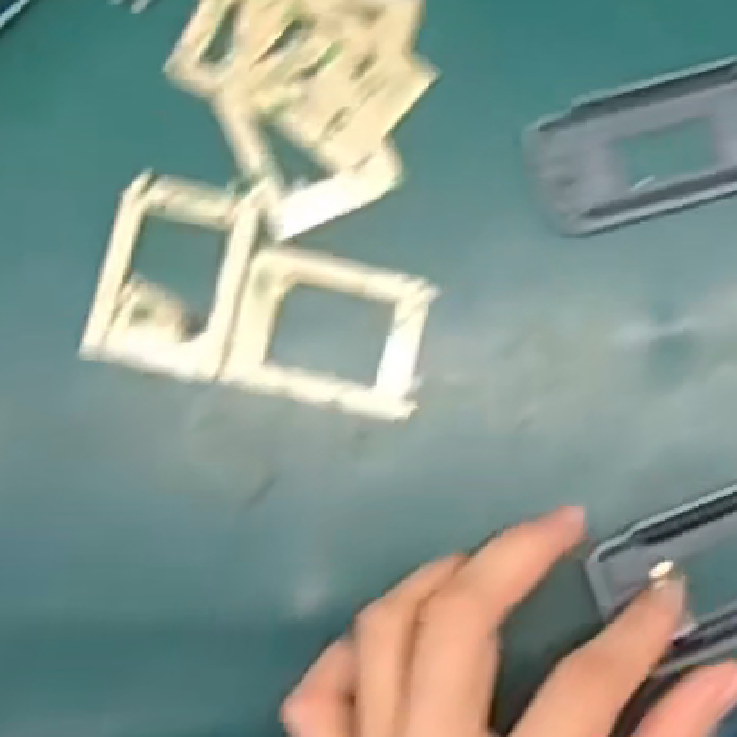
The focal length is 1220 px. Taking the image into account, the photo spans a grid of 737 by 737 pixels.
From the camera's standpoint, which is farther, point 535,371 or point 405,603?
point 535,371

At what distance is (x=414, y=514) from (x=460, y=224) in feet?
0.27

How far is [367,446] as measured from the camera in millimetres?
351

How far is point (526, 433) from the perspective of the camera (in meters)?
0.35

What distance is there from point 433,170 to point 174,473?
0.369 ft

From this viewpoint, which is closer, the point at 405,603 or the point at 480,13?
the point at 405,603

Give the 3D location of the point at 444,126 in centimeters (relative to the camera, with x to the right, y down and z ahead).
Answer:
(2.2, -7.2, 35.5)

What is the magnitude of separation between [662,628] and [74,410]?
17.3 cm

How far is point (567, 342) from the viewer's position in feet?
1.14

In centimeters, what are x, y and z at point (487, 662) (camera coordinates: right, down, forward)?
(2.9, 6.9, 30.2)

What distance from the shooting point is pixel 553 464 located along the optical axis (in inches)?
13.57

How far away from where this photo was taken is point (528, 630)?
0.33 meters

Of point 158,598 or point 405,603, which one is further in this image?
point 158,598

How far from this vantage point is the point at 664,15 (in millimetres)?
362

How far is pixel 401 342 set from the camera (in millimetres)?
353

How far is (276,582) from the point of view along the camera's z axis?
1.151ft

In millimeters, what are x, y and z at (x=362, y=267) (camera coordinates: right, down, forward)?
(-2, -30, 355)

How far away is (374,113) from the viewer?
35.8cm

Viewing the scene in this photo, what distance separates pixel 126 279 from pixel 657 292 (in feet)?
0.50

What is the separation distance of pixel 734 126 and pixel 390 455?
0.14 meters

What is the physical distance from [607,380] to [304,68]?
12.8 centimetres
